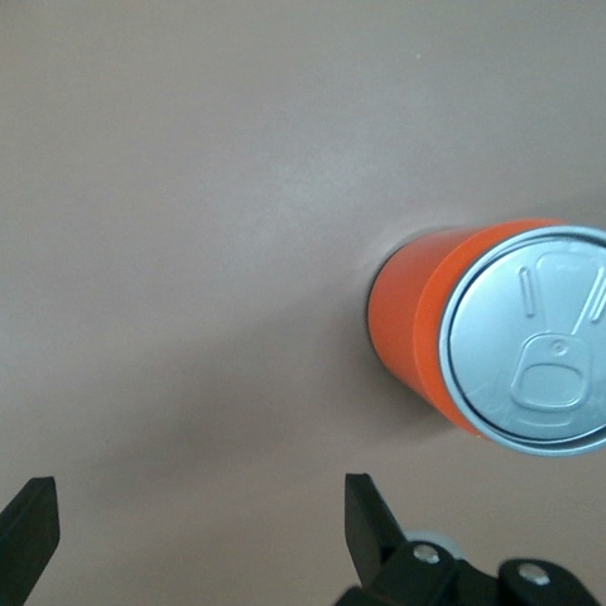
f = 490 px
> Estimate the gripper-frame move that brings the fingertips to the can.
21.1 cm to the right, 2.4 cm up, 19.4 cm forward
